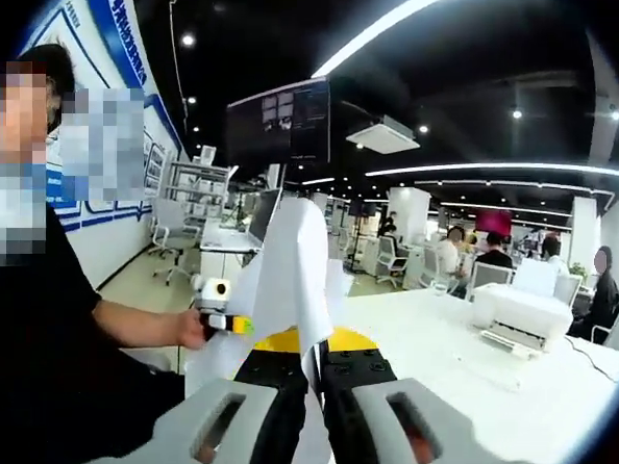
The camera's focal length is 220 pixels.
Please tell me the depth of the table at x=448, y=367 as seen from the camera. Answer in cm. 36.1
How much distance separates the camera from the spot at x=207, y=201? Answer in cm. 454.7
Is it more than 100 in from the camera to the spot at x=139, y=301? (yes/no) No.
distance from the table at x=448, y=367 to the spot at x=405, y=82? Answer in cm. 284.5
